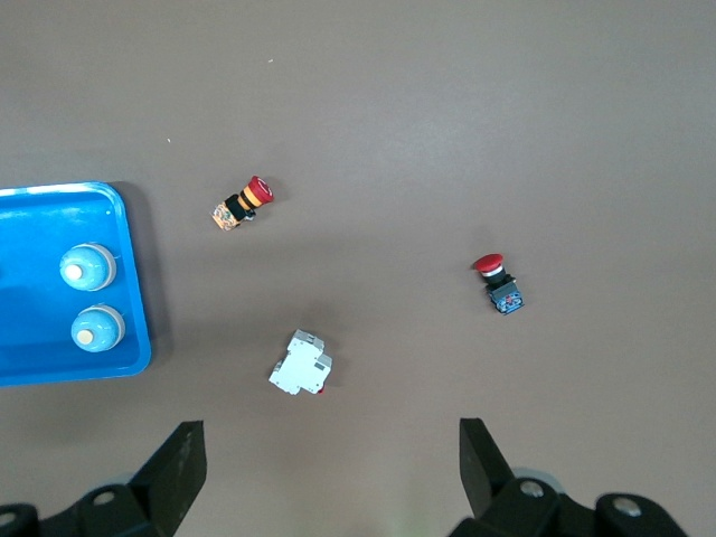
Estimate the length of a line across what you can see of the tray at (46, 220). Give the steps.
True span ≈ 26.3 cm
Edges: (61, 185), (76, 379)
Span in pixels = sqrt((76 - 61)^2 + (379 - 185)^2) = 195 px
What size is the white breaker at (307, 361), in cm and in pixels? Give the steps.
True span ≈ 8.6 cm
Edges: (289, 393), (320, 339)
Span in pixels = sqrt((320 - 289)^2 + (393 - 339)^2) = 62 px
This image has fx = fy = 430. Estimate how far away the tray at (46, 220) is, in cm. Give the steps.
Distance from the camera = focal length * true span / span in pixels = 430 * 26.3 / 195 = 58.0 cm
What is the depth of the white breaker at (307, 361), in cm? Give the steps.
Distance from the camera = focal length * true span / span in pixels = 430 * 8.6 / 62 = 59.6 cm
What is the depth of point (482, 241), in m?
0.589
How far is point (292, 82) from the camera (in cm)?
54.8
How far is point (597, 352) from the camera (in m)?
0.621
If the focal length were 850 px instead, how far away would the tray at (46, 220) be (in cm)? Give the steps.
Distance from the camera = focal length * true span / span in pixels = 850 * 26.3 / 195 = 114.6 cm
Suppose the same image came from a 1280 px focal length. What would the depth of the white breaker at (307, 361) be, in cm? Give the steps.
Distance from the camera = focal length * true span / span in pixels = 1280 * 8.6 / 62 = 177.5 cm
